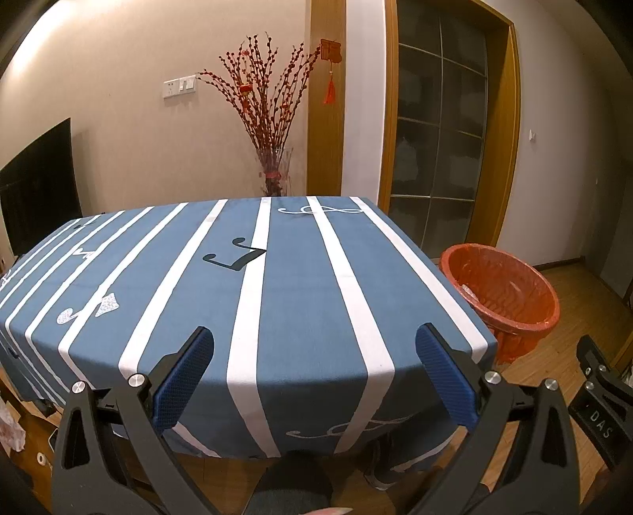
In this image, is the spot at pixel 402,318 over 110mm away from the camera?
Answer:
yep
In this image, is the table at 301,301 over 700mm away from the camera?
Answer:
nope
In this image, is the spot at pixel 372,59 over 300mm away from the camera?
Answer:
yep
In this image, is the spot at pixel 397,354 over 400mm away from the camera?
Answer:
nope
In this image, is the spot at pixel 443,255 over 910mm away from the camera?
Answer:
nope
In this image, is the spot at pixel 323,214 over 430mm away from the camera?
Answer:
yep
